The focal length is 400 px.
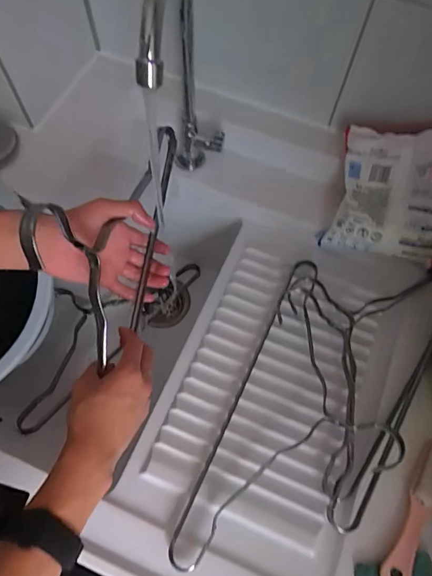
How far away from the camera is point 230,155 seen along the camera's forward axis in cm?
61.6

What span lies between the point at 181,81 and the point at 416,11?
29.6 cm

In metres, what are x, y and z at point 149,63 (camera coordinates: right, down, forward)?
(-0.054, -0.182, 0.339)

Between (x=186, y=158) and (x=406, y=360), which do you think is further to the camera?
(x=186, y=158)

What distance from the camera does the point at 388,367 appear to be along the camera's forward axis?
50.2cm

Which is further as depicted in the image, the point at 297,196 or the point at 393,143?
the point at 297,196

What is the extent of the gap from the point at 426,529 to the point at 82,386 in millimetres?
400

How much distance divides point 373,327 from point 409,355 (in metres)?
0.058

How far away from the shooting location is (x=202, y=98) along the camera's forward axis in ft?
1.986

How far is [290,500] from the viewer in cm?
43.5

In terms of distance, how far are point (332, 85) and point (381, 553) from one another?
0.569 metres

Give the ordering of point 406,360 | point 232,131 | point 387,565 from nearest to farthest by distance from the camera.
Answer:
point 387,565
point 406,360
point 232,131

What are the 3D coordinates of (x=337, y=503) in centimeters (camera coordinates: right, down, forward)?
(13.1, 23.3, 41.7)

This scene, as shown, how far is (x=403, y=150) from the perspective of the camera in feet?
1.707

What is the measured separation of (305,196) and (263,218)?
0.069 metres

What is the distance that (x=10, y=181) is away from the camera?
1.777ft

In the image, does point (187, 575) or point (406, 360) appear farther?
point (406, 360)

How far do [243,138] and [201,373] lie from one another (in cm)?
35.1

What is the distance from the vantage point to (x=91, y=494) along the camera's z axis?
1.112ft

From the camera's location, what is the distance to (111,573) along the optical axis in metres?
0.391

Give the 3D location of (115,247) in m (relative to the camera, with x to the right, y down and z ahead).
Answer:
(-0.114, -0.045, 0.457)

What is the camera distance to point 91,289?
0.411m

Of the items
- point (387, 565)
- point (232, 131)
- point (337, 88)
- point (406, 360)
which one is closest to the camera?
point (387, 565)
